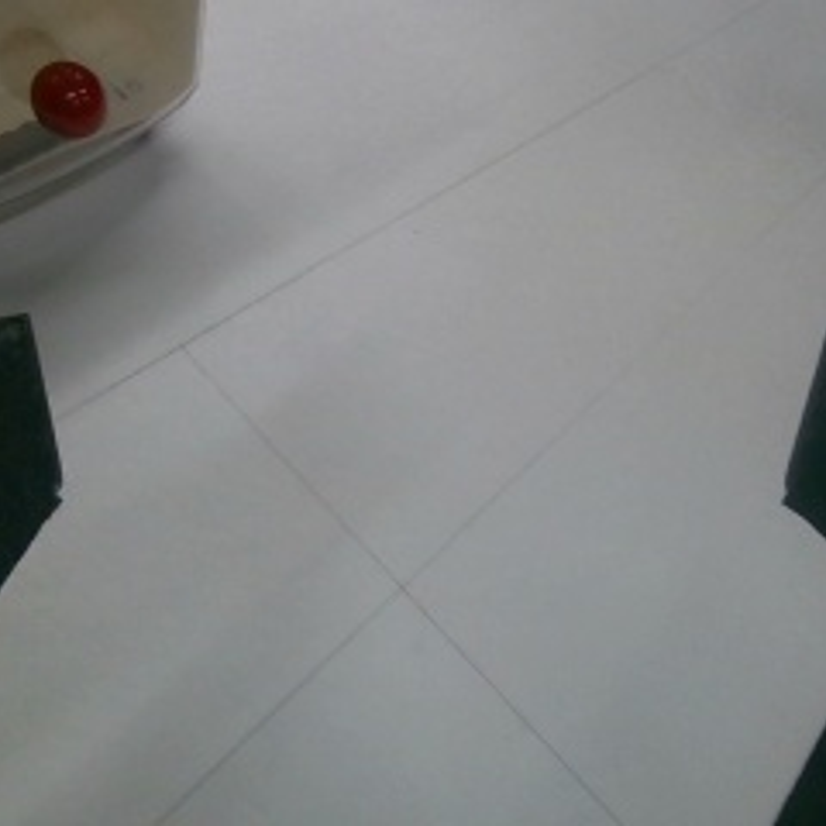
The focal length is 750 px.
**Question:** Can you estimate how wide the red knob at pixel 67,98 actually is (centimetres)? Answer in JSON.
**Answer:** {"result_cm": 1.6}

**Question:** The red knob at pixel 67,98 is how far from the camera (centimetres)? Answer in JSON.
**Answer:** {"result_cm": 17.1}

